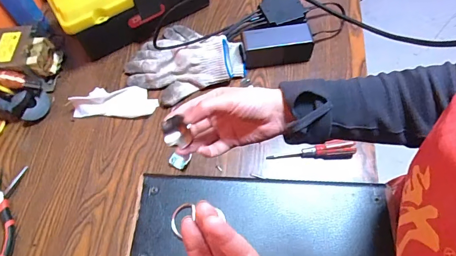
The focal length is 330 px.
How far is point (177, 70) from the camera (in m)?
0.60
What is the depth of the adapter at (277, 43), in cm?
61.4
